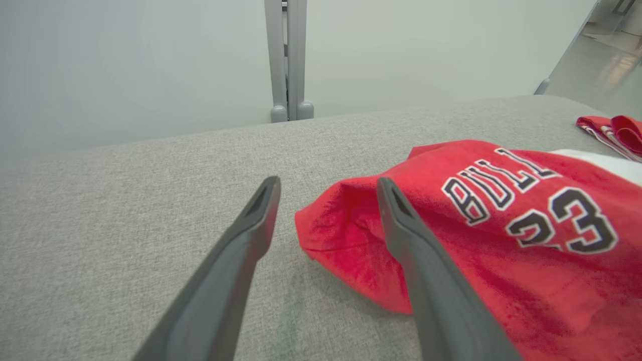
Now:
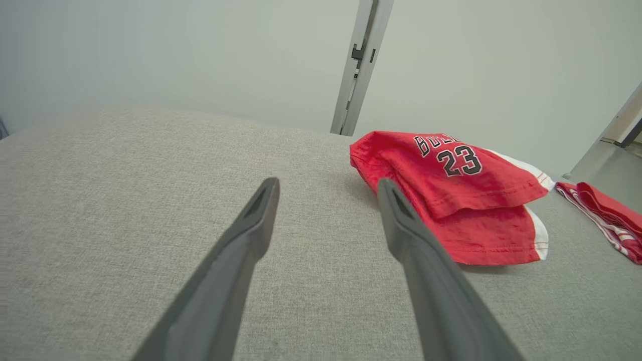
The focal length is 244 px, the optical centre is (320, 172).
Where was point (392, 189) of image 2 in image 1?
on the gripper
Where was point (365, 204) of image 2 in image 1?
[357, 312]
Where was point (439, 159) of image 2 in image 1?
[514, 232]
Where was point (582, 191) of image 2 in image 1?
[621, 129]
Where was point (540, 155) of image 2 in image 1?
[519, 66]
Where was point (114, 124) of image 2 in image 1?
out of view
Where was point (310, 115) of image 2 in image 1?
[239, 90]
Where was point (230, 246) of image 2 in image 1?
on the gripper
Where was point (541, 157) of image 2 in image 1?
[521, 68]
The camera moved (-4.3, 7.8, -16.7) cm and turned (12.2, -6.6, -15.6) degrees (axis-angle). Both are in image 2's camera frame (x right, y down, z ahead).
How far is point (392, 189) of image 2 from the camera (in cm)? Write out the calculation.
Match in image 1: it moves with the camera, so can't triangulate
Depth: about 9.8 cm
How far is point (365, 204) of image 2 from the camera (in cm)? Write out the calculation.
Match in image 1: (357, 312)
Lens distortion: small
Corrected for the turn = (357, 312) rotated by (-12.2, 6.6, 15.6) degrees = (340, 405)
Disparity in y = 405 - 204 = 201 px
Pixels from centre = 405 - 172 = 233 px
Depth = (focal length * move down - pixels from centre * move ahead) / disparity = (244 * 7.8 - 233 * (-16.7)) / 201 = (1903.2 - (-3891.1)) / 201 = 5794.3 / 201 = 28.8 cm
